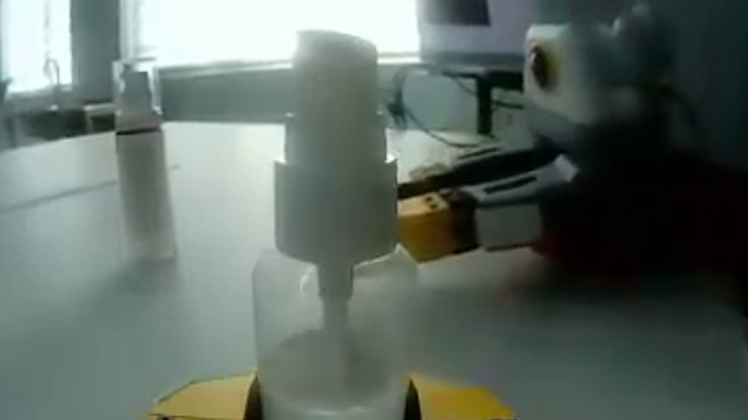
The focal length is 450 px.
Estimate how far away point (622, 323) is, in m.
0.162
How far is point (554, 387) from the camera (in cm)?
13.4
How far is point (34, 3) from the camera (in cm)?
274.5
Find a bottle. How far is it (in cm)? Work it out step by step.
Pixel: (334, 288)
Opposite edges: (254, 281), (415, 281)
Apparent size = 415 - 254 = 161 px
Actual size ≈ 3.0 cm
Depth = focal length · actual size / apparent size = 450 · 3.0 / 161 = 8.4 cm
